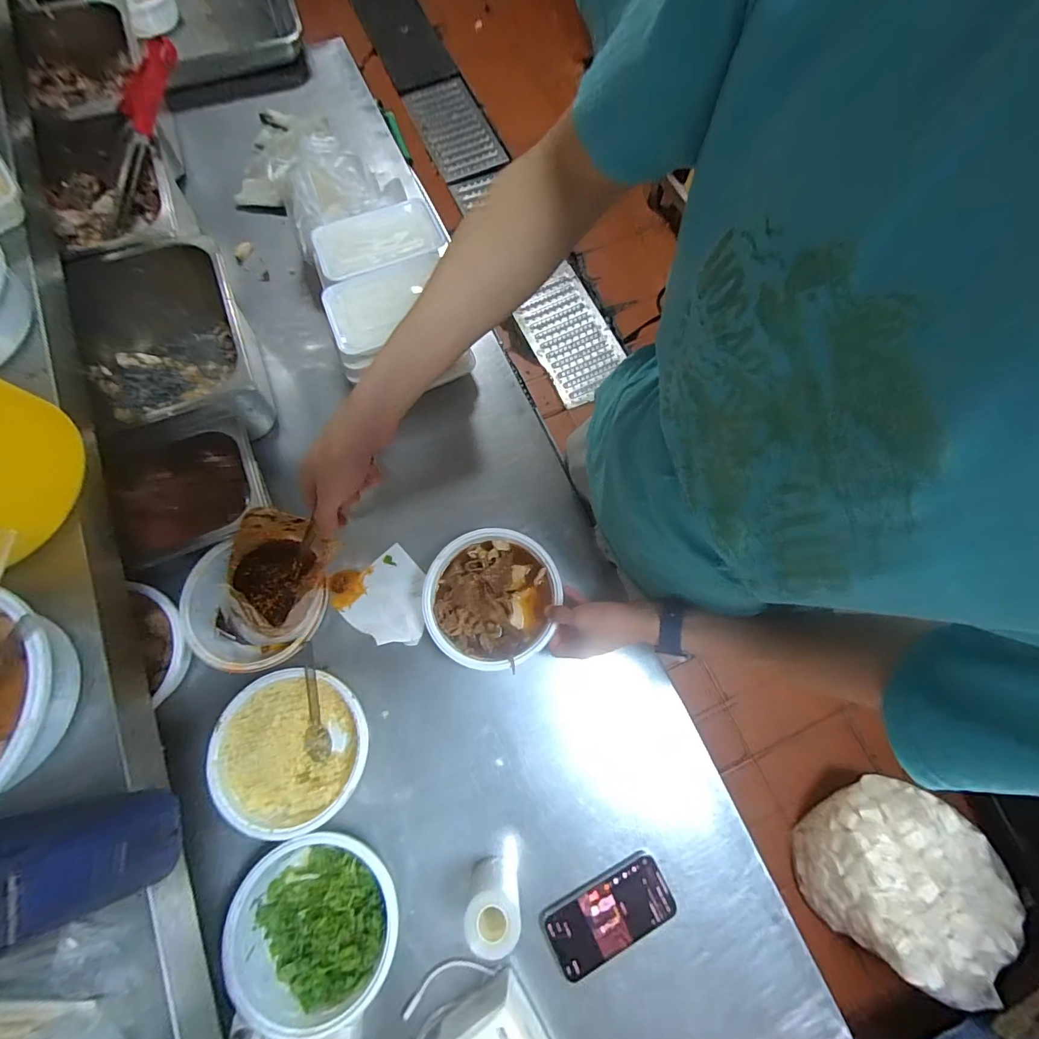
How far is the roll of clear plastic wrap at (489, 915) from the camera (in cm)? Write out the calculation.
Edge pixels: (492, 856), (492, 962)
True size across the line of sight ≈ 11.2 cm
Size in pixels = 962 - 856 = 106 px
Focal length ≈ 460 px
Depth = focal length × true size / size in pixels = 460 × 11.2 / 106 = 48.6 cm
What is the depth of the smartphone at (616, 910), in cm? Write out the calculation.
Edge pixels: (551, 952), (666, 882)
True size across the line of sight ≈ 15.0 cm
Size in pixels = √((666 - 551)² + (952 - 882)²) = 135 px
Depth = focal length × true size / size in pixels = 460 × 15.0 / 135 = 51.1 cm
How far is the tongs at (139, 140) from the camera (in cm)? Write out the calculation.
Edge pixels: (168, 37), (114, 229)
True size across the line of sight ≈ 28.9 cm
Size in pixels = √((168 - 114)² + (229 - 37)²) = 199 px
Depth = focal length × true size / size in pixels = 460 × 28.9 / 199 = 66.8 cm
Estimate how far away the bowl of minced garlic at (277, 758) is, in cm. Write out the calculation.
Edge pixels: (285, 669), (284, 841)
True size across the line of sight ≈ 20.1 cm
Size in pixels = √((285 - 284)² + (841 - 669)²) = 172 px
Depth = focal length × true size / size in pixels = 460 × 20.1 / 172 = 53.8 cm
